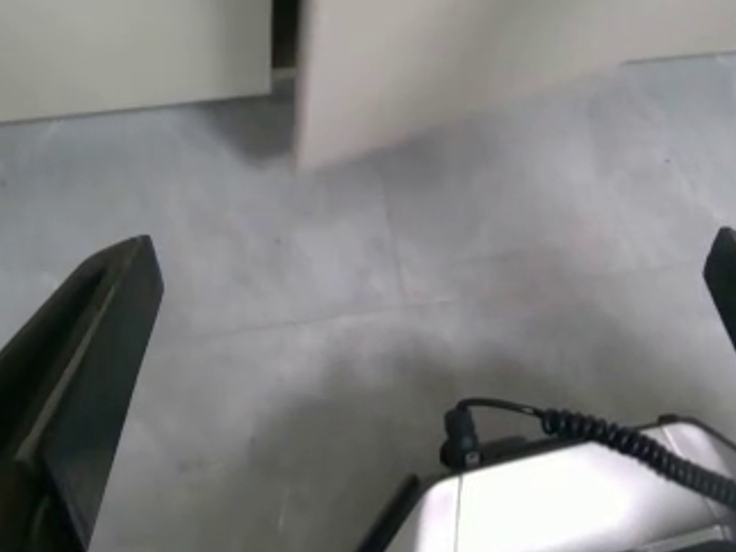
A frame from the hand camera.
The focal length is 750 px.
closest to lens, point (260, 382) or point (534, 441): point (534, 441)
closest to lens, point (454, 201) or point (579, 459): point (579, 459)
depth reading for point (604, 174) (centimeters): 89.3
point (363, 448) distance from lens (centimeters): 78.2
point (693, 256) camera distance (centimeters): 88.7
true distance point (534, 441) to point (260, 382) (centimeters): 31.2
